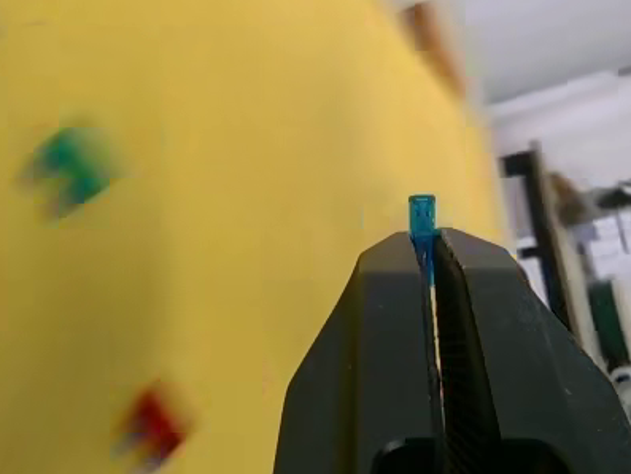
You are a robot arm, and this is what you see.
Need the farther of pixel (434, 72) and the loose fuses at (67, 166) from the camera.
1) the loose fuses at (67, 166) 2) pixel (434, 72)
2) pixel (434, 72)
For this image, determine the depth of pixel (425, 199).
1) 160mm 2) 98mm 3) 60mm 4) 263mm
2) 98mm
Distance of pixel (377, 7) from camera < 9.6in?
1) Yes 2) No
2) No
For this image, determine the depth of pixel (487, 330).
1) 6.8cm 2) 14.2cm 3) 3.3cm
1) 6.8cm
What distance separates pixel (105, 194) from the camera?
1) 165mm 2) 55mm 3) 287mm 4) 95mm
1) 165mm
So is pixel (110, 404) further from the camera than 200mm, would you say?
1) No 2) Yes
1) No
